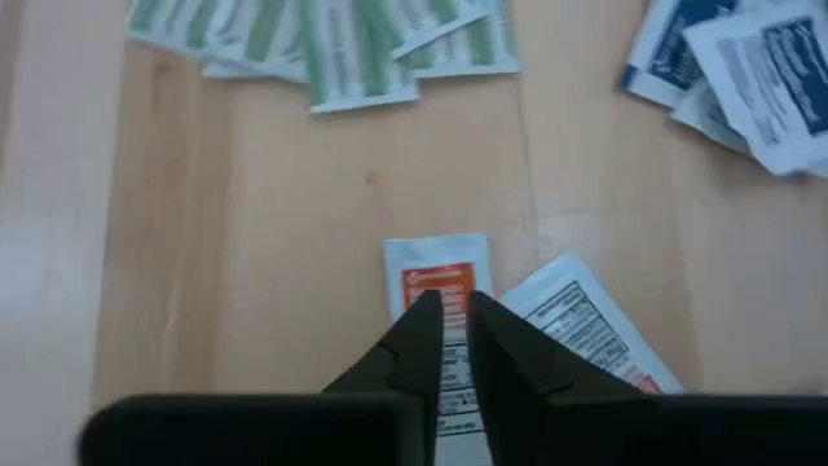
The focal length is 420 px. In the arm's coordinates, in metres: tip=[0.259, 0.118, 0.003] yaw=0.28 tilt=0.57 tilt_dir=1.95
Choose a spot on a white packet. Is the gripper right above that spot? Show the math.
White packet: pixel (562, 299)
Going straight down, the gripper lands at: (453, 305)
Offset right in the picture: about 0.032 m
Offset up in the picture: about 0.001 m
Picture right, in the arm's axes = (cos(yaw), sin(yaw)) = (cos(0.28), sin(0.28)) = (0.961, 0.276)
Picture up, in the arm's axes = (-sin(yaw), cos(yaw)) = (-0.276, 0.961)
Move = offset right * picture right + offset up * picture up = 0.032 * (0.961, 0.276) + 0.001 * (-0.276, 0.961) = (0.030, 0.010) m
Target = tip + move = (0.259, 0.118) + (0.030, 0.010) = (0.289, 0.128) m
Length of the move = sqrt(0.030^2 + 0.010^2) = 0.032 m
Lined up (within 0.02 m)? 0.032 >= 0.02, so no
